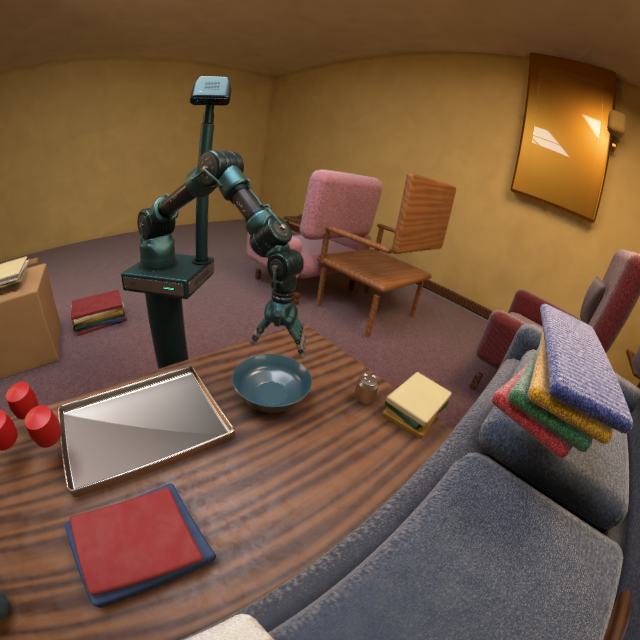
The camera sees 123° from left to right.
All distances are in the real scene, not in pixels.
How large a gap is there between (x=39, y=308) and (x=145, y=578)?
5.945 ft

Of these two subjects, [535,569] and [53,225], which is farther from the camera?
[53,225]

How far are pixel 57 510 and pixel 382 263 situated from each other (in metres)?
2.693

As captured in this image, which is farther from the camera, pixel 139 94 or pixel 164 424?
pixel 139 94

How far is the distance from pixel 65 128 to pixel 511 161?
6.030m

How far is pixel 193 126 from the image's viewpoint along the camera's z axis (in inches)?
164.01

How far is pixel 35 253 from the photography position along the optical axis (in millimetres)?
3175

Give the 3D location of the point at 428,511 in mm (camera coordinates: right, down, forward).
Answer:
(219, 386, 490)

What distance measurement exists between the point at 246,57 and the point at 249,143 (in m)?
1.807

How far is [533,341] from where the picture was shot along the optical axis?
120.1 cm

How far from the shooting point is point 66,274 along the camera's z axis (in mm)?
2672

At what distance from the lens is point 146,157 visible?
12.833 feet

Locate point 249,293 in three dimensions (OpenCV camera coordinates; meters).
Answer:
(-0.677, -0.254, 2.811)

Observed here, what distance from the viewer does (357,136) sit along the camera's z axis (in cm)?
371.7

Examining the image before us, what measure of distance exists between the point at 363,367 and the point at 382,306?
6.118ft

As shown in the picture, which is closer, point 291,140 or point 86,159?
point 86,159

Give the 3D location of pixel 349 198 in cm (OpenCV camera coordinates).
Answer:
(24.7, -101.8, 236.0)

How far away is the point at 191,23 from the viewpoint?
2.078 m

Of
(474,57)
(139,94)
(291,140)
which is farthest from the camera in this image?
(291,140)

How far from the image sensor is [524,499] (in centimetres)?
48.4

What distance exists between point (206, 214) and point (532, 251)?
9.923ft

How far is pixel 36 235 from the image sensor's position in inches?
122.90

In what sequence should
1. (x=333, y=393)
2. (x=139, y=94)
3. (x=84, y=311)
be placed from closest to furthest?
(x=333, y=393) < (x=84, y=311) < (x=139, y=94)
